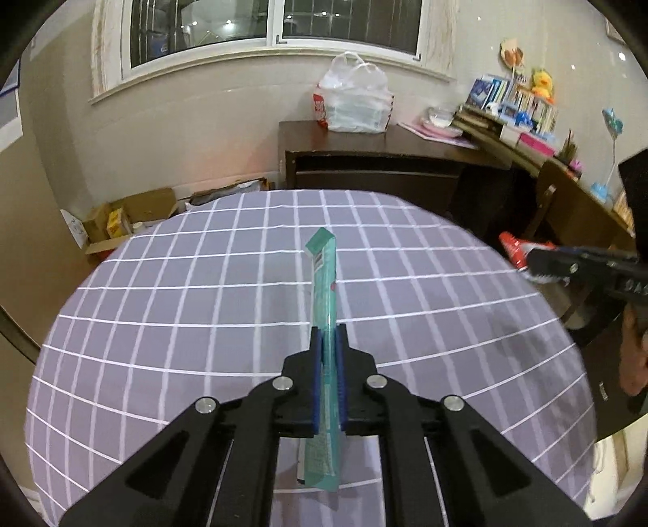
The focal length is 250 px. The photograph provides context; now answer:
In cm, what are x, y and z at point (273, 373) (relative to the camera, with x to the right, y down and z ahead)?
(-3.3, 6.6, 14.8)

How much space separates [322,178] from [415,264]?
49.0cm

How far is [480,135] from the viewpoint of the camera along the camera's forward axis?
0.776m

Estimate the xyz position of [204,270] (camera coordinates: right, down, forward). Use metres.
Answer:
(-0.108, 0.000, 0.203)

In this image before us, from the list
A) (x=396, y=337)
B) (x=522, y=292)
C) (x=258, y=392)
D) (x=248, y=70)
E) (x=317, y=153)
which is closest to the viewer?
(x=258, y=392)

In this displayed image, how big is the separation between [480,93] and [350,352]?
1.348m

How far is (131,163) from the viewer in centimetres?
77.7

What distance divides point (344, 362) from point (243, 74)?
40.19 inches

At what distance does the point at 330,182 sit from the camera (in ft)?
2.148

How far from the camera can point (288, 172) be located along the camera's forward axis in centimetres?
62.0

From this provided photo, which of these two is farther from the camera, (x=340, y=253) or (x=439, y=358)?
(x=340, y=253)

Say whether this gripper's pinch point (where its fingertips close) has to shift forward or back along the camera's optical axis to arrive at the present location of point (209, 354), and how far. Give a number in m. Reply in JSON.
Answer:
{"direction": "forward", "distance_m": 0.021}

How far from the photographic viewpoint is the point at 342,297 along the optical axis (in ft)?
0.640

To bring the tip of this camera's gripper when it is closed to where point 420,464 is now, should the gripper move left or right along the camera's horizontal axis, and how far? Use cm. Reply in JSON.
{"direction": "right", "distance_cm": 2.4}

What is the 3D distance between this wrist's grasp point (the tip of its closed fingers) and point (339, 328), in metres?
0.018

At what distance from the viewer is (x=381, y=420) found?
0.065 m

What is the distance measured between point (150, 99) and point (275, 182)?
0.696 metres

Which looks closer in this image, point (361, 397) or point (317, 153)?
point (361, 397)

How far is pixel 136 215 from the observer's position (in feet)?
3.066

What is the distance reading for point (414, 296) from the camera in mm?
200

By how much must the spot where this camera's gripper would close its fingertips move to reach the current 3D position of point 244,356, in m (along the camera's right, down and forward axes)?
(-0.054, 0.022, 0.024)

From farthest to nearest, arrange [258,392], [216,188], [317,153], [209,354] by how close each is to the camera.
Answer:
[216,188] → [317,153] → [209,354] → [258,392]

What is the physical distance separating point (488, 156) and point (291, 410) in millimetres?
1189

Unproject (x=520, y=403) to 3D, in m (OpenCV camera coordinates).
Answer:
(0.152, 0.104, 0.128)

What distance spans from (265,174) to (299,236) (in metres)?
0.897

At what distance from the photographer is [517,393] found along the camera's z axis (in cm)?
13.5

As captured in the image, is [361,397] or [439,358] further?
[439,358]
